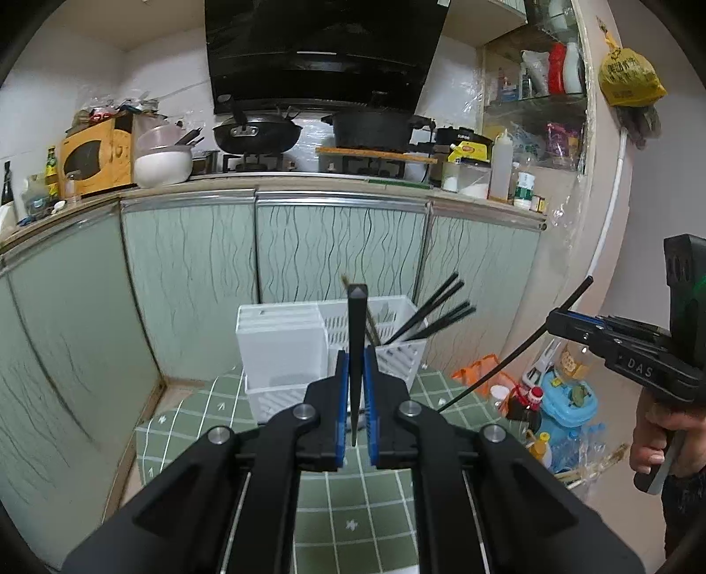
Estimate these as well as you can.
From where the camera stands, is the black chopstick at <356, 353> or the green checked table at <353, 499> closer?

The black chopstick

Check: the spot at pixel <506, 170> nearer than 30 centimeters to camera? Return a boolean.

False

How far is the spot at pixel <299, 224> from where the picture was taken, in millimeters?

669 millimeters

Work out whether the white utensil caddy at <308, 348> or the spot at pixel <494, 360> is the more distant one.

The spot at pixel <494, 360>

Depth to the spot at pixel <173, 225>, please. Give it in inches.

24.2 inches

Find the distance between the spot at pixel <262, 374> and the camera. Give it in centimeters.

32.4 centimeters

